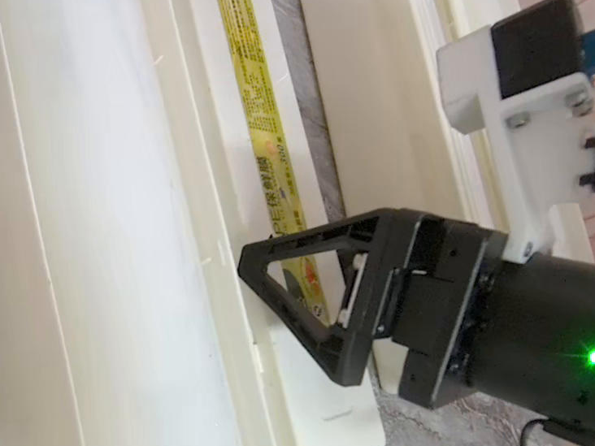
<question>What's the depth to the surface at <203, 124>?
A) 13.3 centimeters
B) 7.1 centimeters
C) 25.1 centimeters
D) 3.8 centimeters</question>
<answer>C)</answer>
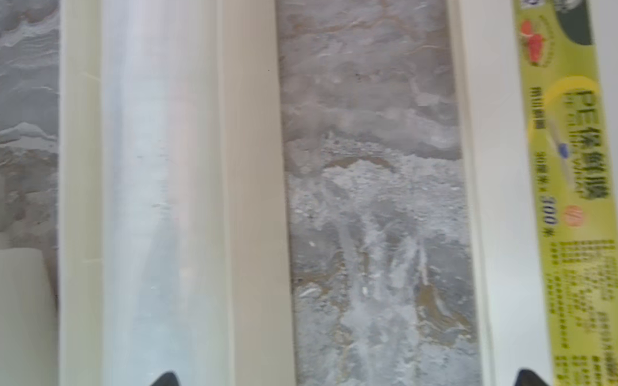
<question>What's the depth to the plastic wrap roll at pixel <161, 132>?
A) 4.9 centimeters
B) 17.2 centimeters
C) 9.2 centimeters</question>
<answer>B)</answer>
